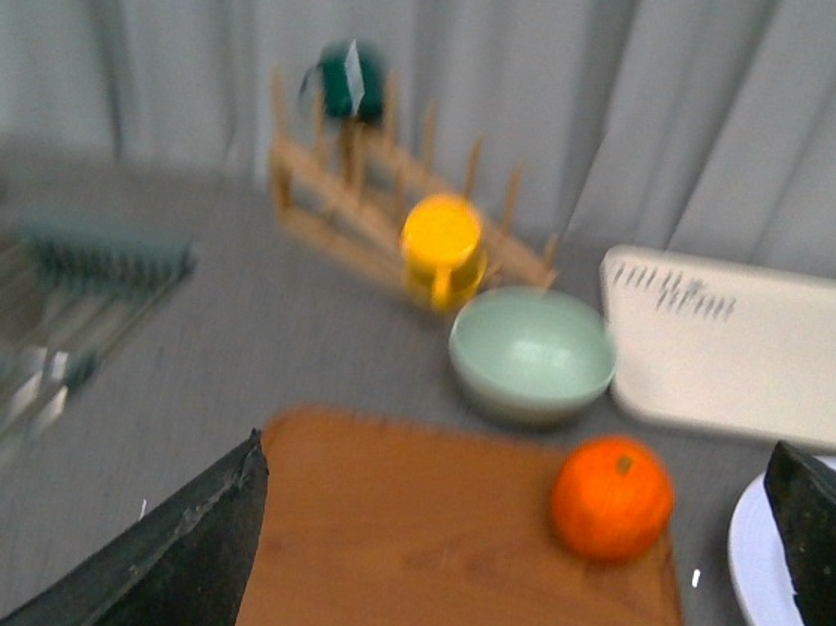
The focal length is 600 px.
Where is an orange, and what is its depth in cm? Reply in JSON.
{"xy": [612, 493], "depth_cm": 36.0}
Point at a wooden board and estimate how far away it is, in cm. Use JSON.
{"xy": [413, 578], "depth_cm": 37.3}
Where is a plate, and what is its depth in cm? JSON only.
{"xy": [755, 549], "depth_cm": 39.4}
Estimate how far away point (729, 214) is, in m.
0.685
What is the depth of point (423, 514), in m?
0.410
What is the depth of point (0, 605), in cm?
34.4
